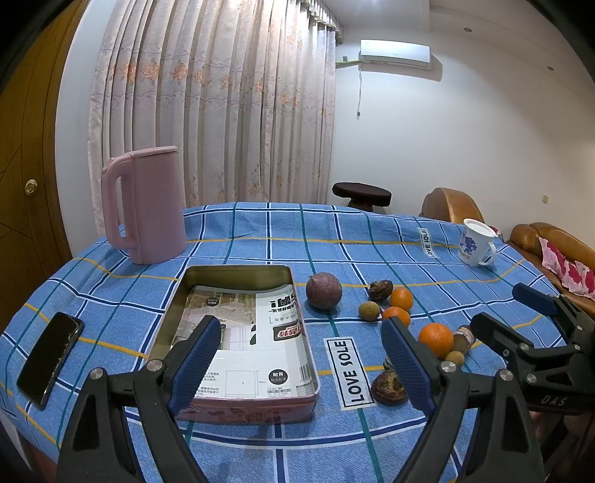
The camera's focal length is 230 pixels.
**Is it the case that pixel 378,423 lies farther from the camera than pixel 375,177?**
nope

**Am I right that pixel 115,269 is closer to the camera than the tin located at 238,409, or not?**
nope

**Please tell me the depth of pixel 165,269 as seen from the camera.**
14.3 in

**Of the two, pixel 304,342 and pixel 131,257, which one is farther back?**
pixel 131,257

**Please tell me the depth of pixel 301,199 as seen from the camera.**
89.9 in

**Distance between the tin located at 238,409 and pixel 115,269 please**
14.8 in

